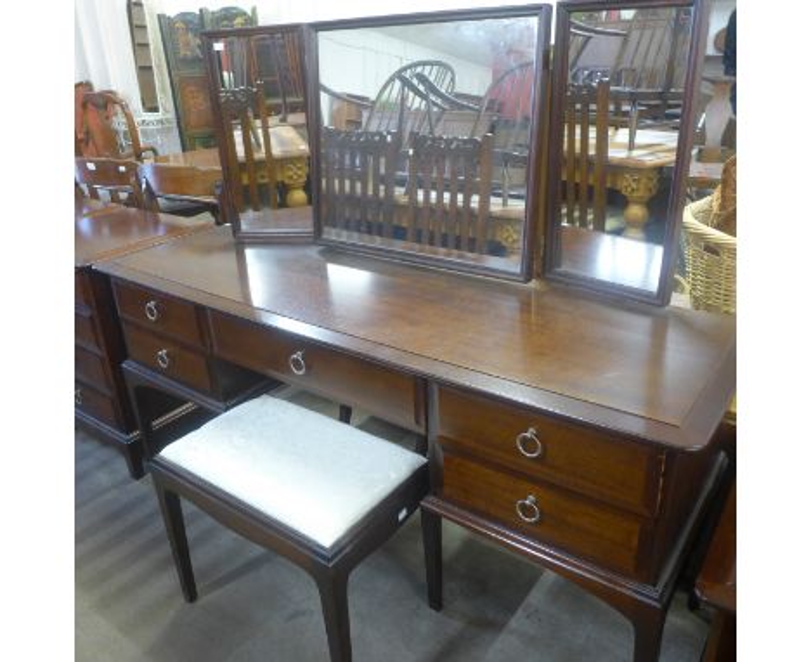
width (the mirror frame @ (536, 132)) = 0.54 meters
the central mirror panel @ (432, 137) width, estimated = 0.48 meters
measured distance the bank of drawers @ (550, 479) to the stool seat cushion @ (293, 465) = 0.56 meters
